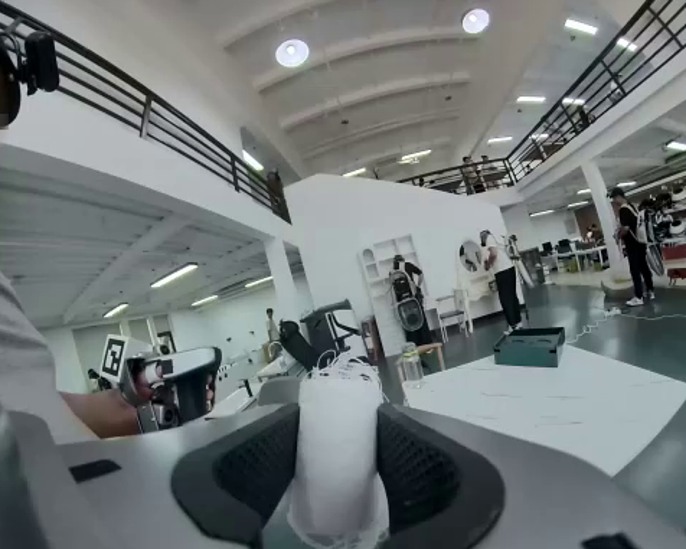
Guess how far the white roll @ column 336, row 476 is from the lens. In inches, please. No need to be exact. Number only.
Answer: 4
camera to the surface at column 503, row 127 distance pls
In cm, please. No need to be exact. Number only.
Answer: 605
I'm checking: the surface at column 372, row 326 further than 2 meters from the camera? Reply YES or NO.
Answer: YES.
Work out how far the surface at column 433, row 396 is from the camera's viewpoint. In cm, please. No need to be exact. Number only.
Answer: 67
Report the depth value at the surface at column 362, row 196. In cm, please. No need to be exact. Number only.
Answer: 394
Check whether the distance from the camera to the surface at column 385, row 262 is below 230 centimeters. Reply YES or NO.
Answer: NO.
